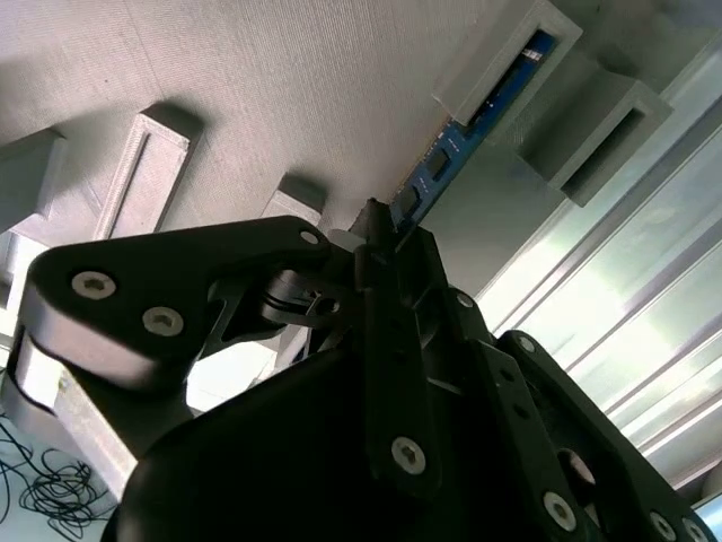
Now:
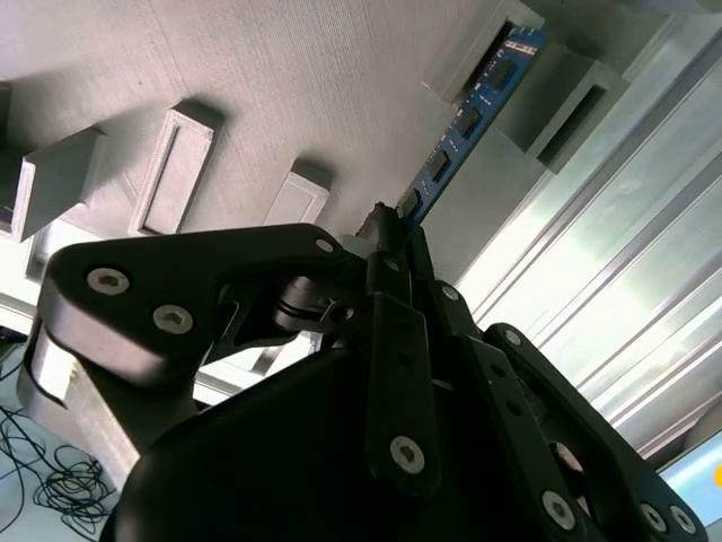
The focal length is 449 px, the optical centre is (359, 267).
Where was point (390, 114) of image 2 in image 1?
[395, 128]
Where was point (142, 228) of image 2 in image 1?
hidden
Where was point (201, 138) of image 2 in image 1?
[175, 148]
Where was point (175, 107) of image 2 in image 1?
[146, 111]
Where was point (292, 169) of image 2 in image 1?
[280, 187]
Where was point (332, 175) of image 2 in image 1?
[325, 195]
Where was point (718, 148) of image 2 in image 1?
out of view
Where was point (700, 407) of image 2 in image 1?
out of view
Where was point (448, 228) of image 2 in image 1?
[454, 257]
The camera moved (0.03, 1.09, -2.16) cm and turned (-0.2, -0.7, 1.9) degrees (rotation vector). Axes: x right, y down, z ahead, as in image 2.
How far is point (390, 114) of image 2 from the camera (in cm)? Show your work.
In image 1: (395, 128)
Lens distortion: small
Without the rotation = (395, 128) rotated by (0.2, 0.7, -1.9) degrees = (396, 125)
Shift in y = 125 - 114 = 11 px
Pixels from centre = 125 - 267 = -142 px
Depth = (focal length · move down - pixels from centre · move ahead) / shift = (449 · 1.09 - (-142) · (-2.16)) / 11 = (489.41 - 306.72) / 11 = 182.69 / 11 = 16.6 cm
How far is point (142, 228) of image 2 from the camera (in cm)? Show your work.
In image 1: hidden, so can't triangulate
Depth ≈ 18.2 cm
